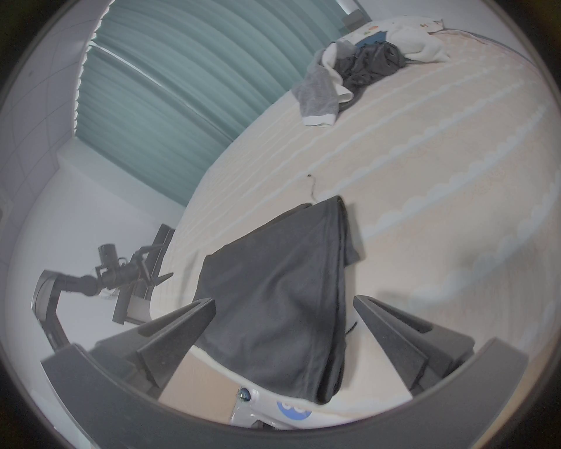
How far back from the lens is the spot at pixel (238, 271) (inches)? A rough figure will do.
9

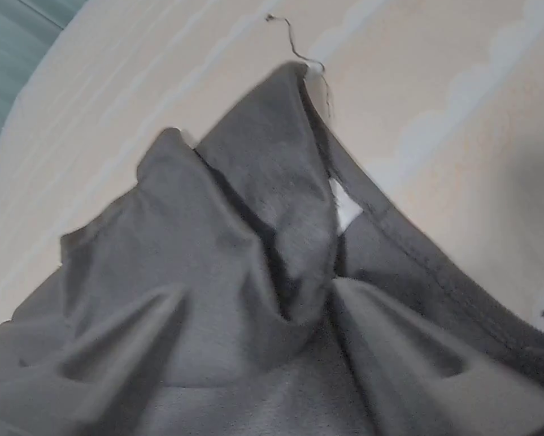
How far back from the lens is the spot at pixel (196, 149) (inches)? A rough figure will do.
7

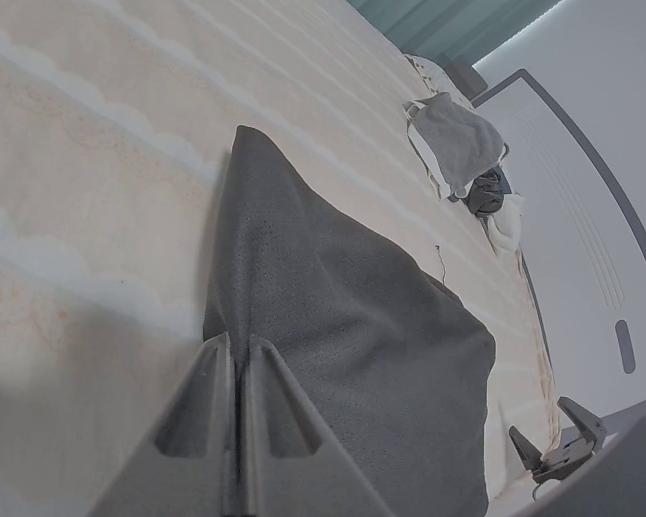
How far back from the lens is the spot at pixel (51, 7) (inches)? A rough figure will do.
3

